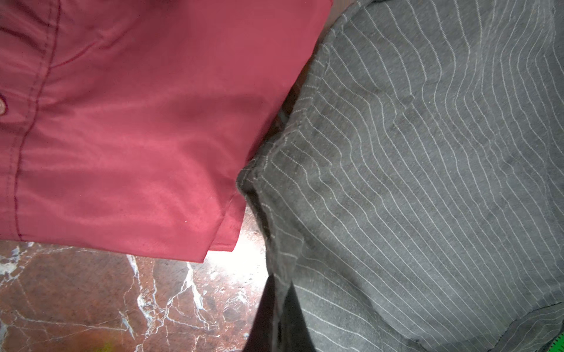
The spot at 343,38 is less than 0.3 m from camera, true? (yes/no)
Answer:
yes
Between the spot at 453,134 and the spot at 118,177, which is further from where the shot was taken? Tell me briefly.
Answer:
The more distant is the spot at 453,134.
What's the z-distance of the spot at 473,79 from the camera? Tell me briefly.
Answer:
I'd say 0.188 m.
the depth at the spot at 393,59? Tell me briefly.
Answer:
0.161 m from the camera.
